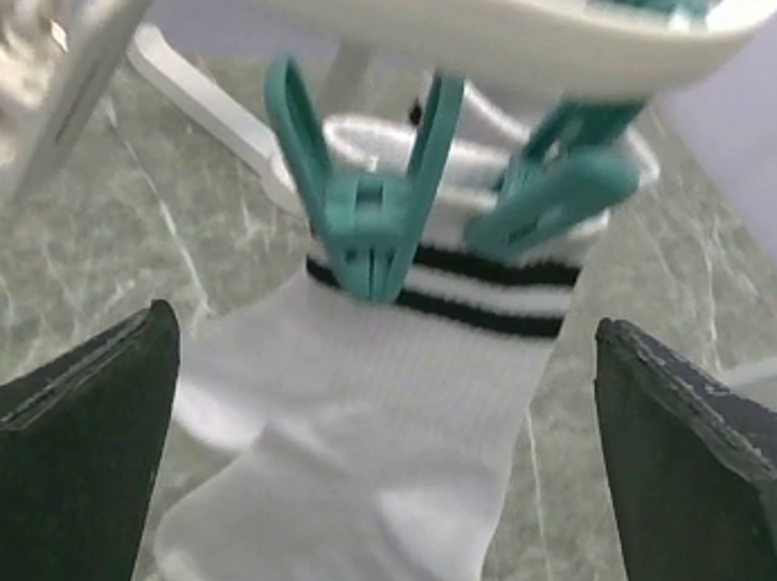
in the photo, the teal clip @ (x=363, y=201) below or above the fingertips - above
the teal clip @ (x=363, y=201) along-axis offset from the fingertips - 39 mm
